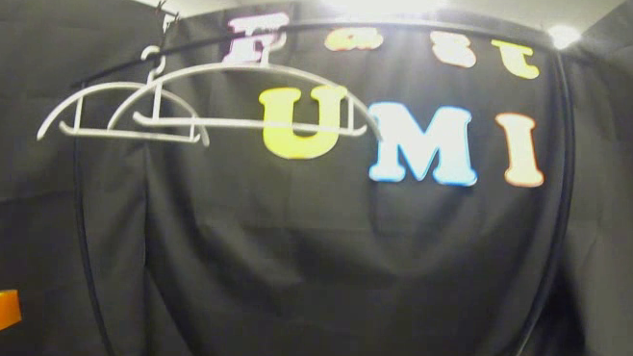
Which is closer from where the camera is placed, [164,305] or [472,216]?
[472,216]

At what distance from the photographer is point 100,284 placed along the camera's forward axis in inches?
34.18

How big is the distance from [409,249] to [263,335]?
634mm

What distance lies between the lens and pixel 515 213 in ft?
2.87

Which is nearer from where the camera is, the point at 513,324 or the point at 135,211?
the point at 513,324

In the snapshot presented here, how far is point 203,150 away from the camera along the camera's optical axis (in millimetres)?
1100

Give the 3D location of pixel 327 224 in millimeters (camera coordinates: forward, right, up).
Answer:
(963, 36, -166)

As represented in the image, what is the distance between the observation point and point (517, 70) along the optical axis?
0.98 meters

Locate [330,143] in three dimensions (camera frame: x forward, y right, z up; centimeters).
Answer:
(102.9, 4.7, 13.1)

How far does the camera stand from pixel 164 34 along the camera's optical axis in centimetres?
126.5

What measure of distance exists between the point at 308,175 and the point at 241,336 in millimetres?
721

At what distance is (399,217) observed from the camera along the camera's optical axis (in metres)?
0.93

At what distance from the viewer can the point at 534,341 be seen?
79.5 cm

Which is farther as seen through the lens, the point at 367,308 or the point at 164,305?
the point at 164,305

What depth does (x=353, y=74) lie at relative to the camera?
42.18 inches

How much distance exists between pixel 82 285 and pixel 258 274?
2.230ft

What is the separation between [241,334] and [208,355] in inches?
9.84

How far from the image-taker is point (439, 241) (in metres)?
0.90

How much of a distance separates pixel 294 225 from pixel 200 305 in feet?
1.72

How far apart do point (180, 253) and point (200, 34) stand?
1.10 meters

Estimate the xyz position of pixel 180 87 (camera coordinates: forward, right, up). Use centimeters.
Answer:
(112.9, -53.2, 44.9)
